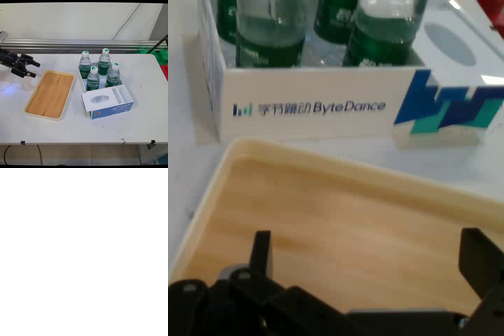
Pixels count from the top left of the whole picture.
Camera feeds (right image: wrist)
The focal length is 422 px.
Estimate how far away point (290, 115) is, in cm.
40.0
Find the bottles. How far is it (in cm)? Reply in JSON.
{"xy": [271, 32], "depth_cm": 34.1}
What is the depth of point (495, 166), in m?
0.43
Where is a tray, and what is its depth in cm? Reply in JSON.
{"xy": [356, 224], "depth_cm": 35.7}
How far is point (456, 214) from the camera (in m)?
0.38
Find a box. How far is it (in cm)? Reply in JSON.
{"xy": [307, 104], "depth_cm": 39.5}
